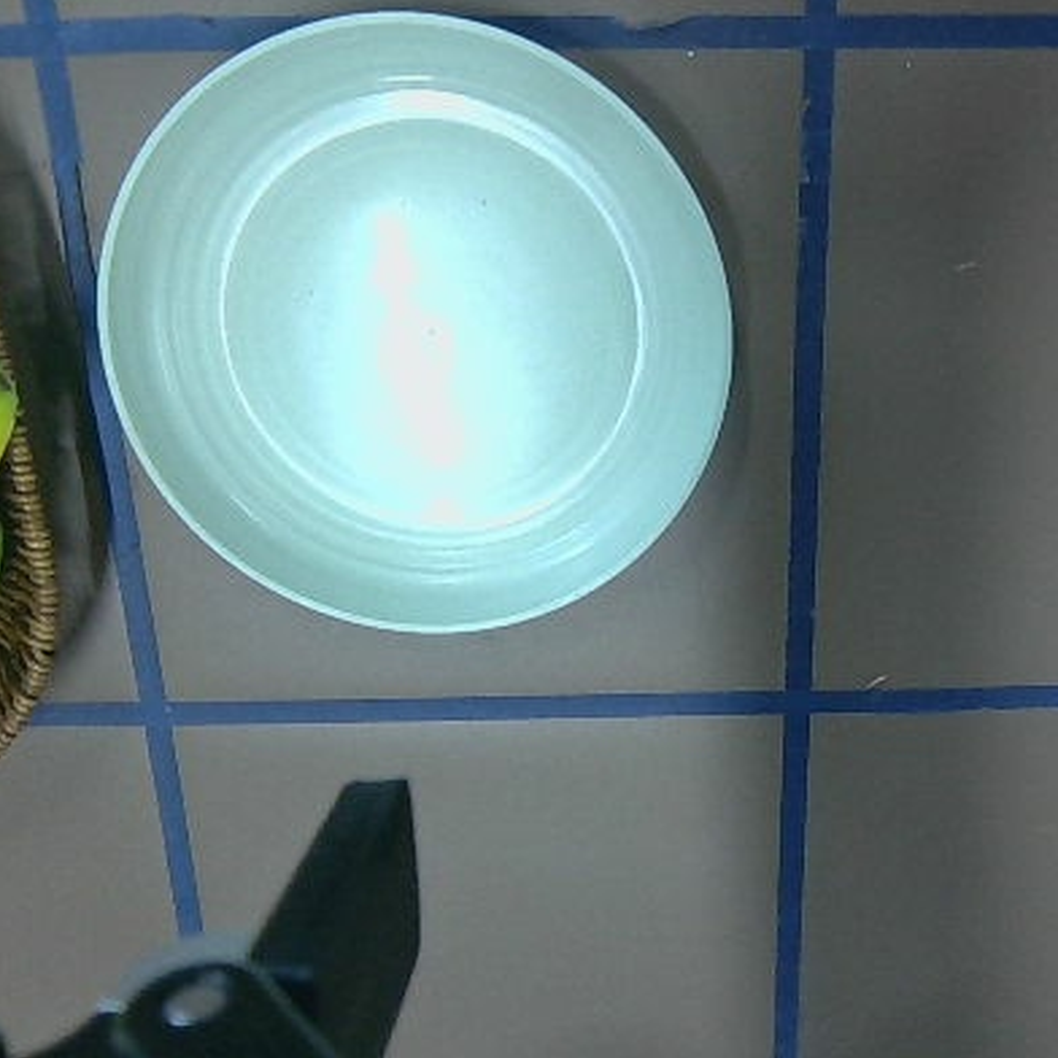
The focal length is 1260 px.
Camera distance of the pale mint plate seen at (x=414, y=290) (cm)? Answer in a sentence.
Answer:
From where the picture was taken, the pale mint plate seen at (x=414, y=290) is about 41.0 cm away.
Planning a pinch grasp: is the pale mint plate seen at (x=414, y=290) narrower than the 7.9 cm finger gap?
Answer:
No.
